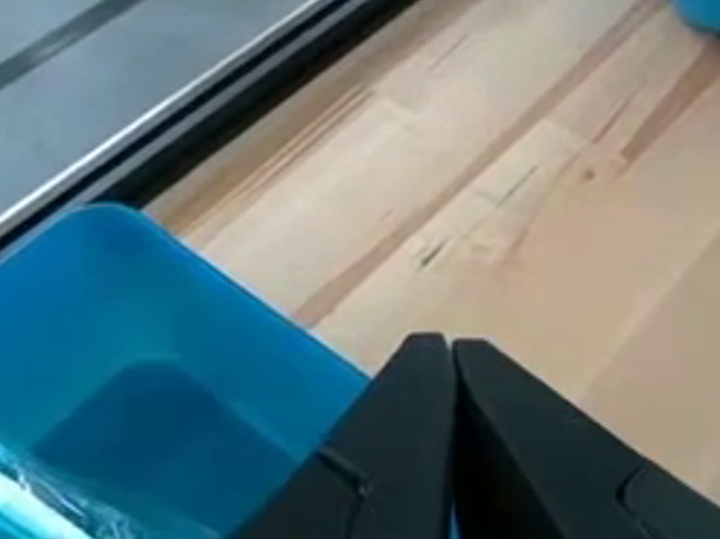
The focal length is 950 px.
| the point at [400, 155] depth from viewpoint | 391 millimeters |
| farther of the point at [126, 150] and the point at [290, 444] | the point at [126, 150] |
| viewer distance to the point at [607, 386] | 312 millimeters |
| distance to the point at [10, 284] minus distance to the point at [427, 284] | -62 millimeters |
